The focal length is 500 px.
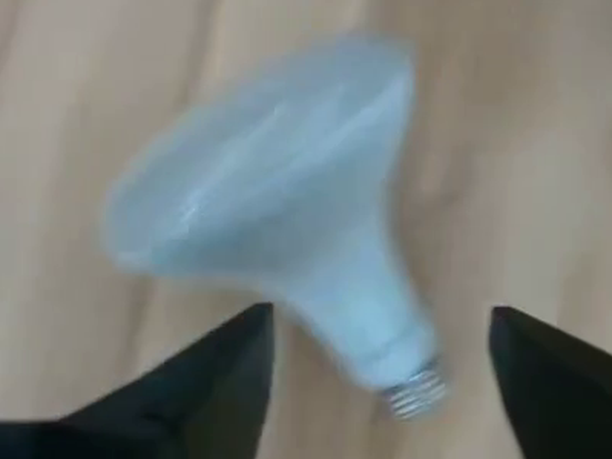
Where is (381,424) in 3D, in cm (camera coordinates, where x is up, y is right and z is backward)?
(-7.6, 3.0, -19.1)

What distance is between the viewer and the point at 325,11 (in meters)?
0.19

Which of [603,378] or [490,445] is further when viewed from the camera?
[490,445]

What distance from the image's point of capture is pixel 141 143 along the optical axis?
186 millimetres

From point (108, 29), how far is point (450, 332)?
0.562 ft

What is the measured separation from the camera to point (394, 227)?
19.0 cm

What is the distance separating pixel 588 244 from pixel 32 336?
8.49 inches

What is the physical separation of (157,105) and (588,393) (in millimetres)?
167

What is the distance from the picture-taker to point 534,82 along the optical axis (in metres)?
0.19

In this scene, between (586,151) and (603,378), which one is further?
(586,151)

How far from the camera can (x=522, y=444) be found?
8.8cm

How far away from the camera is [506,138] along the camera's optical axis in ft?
0.63

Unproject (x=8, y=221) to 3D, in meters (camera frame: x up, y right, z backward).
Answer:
(0.003, -0.106, -0.183)

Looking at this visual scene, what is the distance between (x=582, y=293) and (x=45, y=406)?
8.26 inches

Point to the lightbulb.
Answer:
(275, 220)

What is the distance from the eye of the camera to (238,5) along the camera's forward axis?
18.8 centimetres

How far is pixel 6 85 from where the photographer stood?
0.602 ft
